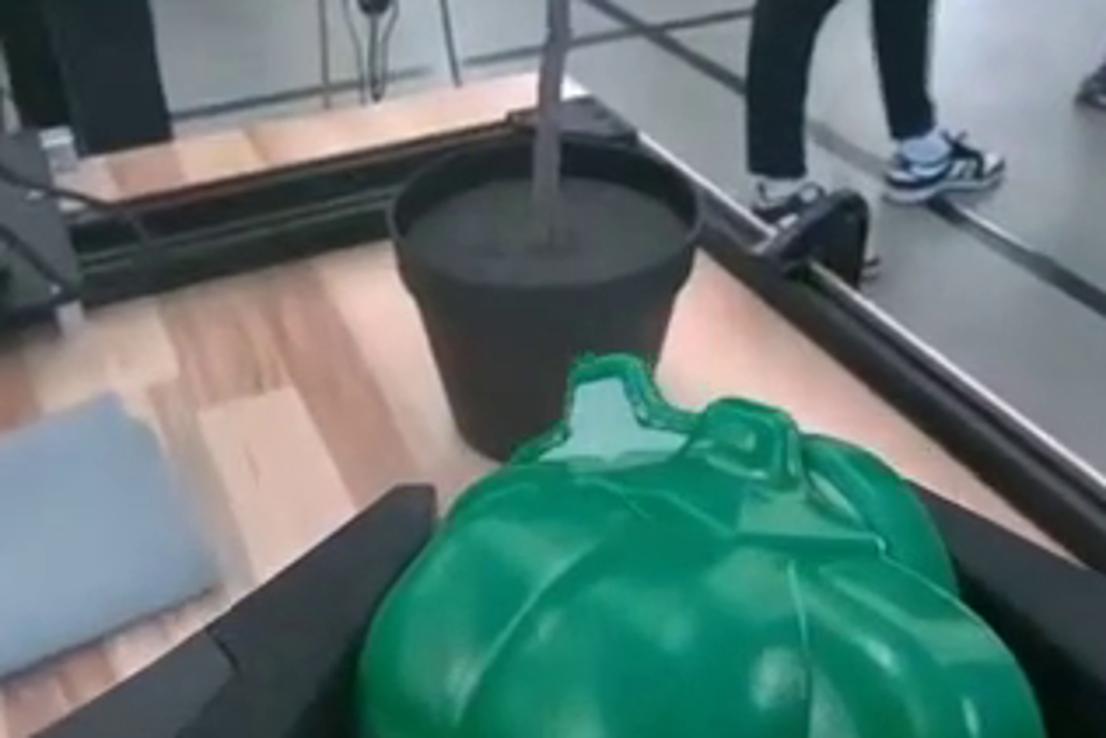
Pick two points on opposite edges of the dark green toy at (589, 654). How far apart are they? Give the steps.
True size ≈ 4.1 cm
Opposite edges: (365, 654), (1006, 654)
Size in the image = 1006 - 365 = 641 px
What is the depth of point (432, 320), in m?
0.43
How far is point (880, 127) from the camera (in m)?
2.90
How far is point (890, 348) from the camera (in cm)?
50.9
